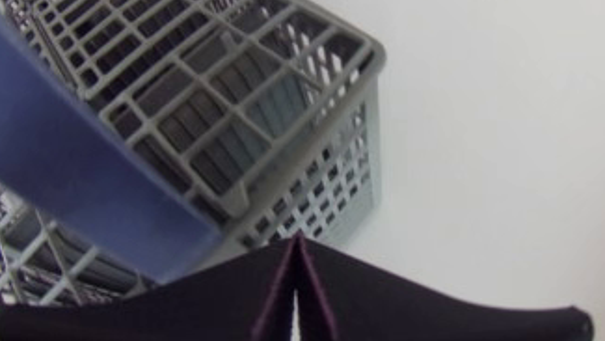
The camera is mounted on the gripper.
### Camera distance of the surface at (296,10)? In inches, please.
around 5.1 inches

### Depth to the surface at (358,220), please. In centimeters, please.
around 20.5 centimeters

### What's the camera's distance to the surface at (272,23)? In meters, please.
around 0.129 meters

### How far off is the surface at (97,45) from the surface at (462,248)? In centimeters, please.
around 18.7 centimeters

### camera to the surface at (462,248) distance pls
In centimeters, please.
around 19.9 centimeters

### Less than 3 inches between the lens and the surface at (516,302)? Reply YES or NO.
NO

